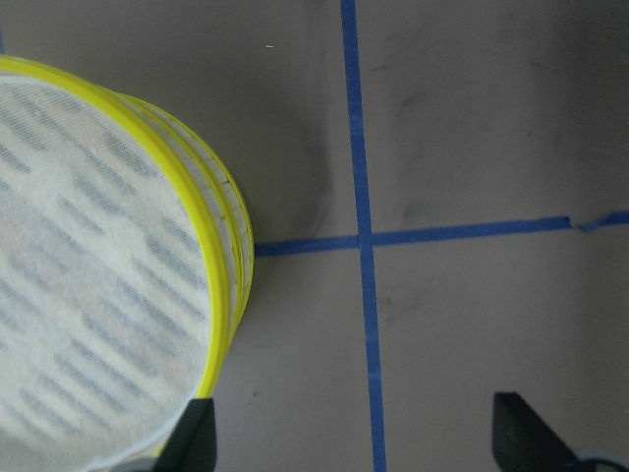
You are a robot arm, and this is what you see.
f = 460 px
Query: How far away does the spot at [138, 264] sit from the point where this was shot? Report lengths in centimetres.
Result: The spot at [138, 264] sits about 24.6 centimetres away.
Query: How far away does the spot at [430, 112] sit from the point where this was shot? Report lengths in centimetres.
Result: The spot at [430, 112] sits about 32.5 centimetres away.
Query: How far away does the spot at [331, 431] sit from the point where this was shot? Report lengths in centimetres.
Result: The spot at [331, 431] sits about 35.5 centimetres away.
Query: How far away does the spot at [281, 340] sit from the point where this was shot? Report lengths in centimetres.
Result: The spot at [281, 340] sits about 34.4 centimetres away.
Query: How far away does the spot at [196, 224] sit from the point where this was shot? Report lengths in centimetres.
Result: The spot at [196, 224] sits about 20.7 centimetres away.
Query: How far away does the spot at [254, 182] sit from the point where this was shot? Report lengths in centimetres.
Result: The spot at [254, 182] sits about 32.7 centimetres away.
